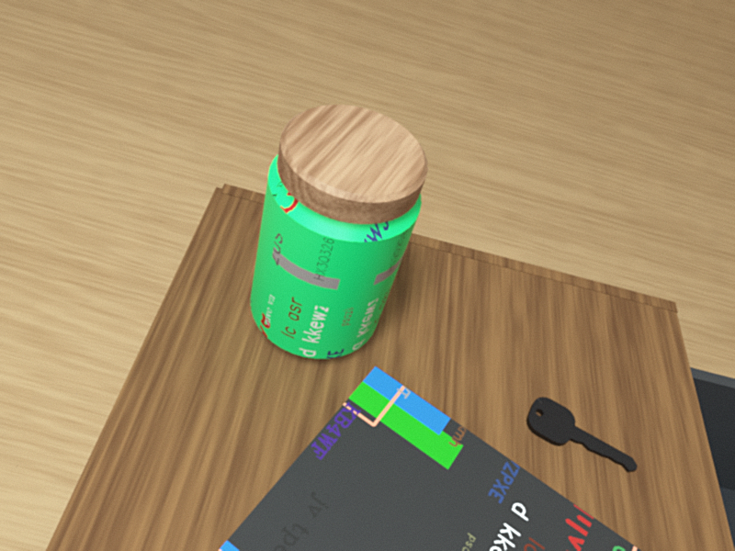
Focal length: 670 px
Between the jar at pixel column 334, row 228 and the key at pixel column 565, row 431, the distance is 155 mm.
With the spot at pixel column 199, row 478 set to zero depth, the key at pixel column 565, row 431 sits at 51 mm.
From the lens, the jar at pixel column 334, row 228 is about 251 mm away.
